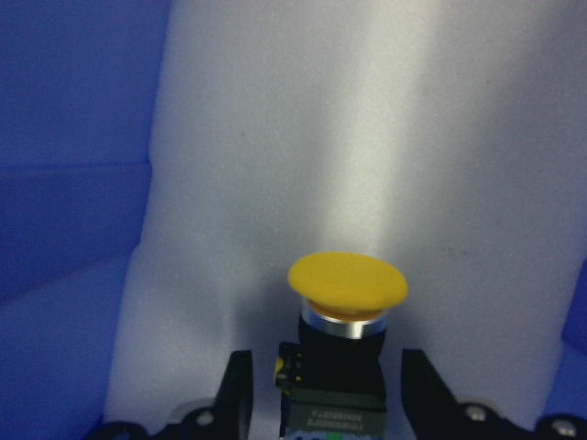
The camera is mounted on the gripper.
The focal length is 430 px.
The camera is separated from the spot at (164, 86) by 16 centimeters.
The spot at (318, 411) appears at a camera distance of 14 centimeters.
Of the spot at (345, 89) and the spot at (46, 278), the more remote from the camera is the spot at (345, 89).
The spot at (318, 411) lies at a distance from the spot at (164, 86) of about 13 centimeters.
